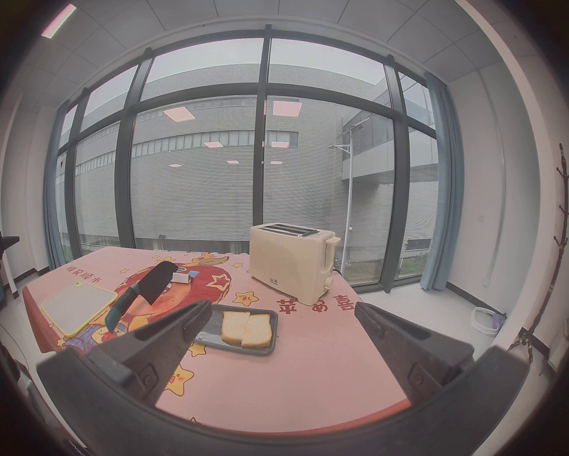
Operator: Less than 35 centimetres from the camera: is that where the surface at <337, 332> is?
[A] No [B] Yes
Robot: B
Operator: Less than 20 centimetres from the camera: is that where the surface at <310, 302> is?
[A] No [B] Yes
Robot: A
Operator: Less than 20 centimetres from the camera: is that where the surface at <223, 270> is?
[A] No [B] Yes
Robot: A
Operator: Less than 53 centimetres from the camera: is that where the surface at <365, 124> is?
[A] No [B] Yes
Robot: A
Operator: Less than 50 centimetres from the camera: is that where the surface at <253, 137> is?
[A] Yes [B] No
Robot: B
Operator: Less than 70 centimetres from the camera: is that where the surface at <319, 140> is?
[A] No [B] Yes
Robot: A
Operator: Estimate the distance that separates the surface at <253, 137> and the surface at <171, 318>.
[A] 144.3 centimetres [B] 100.4 centimetres
Robot: A
